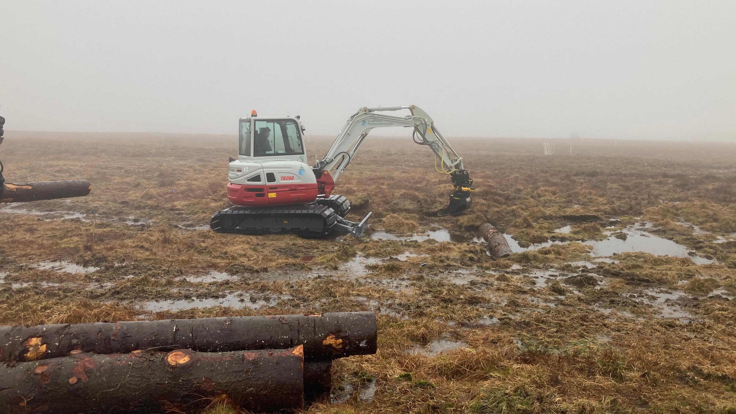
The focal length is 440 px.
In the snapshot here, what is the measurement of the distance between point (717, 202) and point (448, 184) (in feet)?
34.2

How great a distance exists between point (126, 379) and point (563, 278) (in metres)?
7.85

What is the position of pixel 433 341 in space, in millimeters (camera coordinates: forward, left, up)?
(6031, -890, -1821)

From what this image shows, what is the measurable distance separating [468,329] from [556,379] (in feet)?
5.90

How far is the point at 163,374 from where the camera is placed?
3.85m

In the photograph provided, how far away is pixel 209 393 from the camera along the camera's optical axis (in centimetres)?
389

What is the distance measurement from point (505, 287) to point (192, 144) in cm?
5666

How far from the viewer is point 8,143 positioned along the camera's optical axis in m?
35.2

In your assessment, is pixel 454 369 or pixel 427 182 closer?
pixel 454 369

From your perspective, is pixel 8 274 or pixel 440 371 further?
pixel 8 274

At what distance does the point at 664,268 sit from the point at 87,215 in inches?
642

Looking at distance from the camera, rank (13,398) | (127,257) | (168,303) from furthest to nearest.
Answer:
(127,257) → (168,303) → (13,398)

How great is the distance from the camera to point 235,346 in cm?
430

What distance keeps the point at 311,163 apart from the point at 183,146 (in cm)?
2090

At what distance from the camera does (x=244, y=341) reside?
14.2 feet

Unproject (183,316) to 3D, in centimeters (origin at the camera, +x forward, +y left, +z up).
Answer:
(658, 273, -162)

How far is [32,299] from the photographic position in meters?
7.14

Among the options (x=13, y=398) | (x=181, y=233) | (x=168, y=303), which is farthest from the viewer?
(x=181, y=233)

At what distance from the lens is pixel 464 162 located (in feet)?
114

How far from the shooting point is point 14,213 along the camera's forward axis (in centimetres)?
1441

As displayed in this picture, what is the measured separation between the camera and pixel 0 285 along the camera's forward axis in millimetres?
7984

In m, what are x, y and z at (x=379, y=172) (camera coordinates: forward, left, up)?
(27.20, -0.69, 2.13)

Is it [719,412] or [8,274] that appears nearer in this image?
[719,412]
